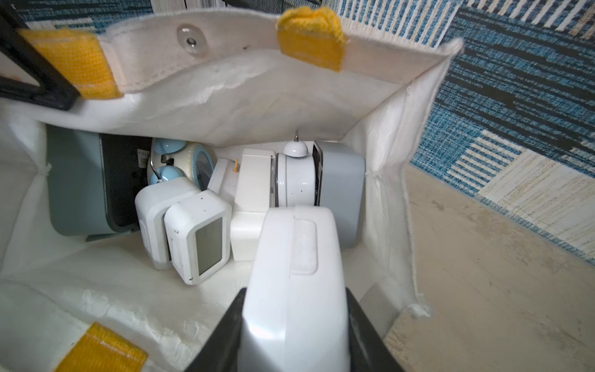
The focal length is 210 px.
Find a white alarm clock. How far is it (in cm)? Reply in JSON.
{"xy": [296, 258], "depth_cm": 10.3}
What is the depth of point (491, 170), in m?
0.410
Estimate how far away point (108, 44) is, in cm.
12.5
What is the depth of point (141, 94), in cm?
14.0
